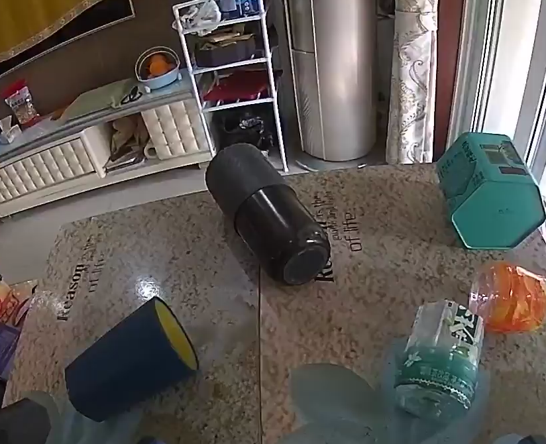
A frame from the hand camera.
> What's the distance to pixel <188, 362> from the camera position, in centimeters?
Approx. 35.3 centimeters.
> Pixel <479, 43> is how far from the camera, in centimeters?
Approx. 130.4 centimeters.
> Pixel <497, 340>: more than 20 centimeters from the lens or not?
Yes.
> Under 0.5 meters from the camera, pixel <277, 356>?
Yes.
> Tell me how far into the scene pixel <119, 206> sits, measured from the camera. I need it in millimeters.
Approx. 1918 millimeters.
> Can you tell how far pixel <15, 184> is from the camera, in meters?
Approx. 1.984 meters.
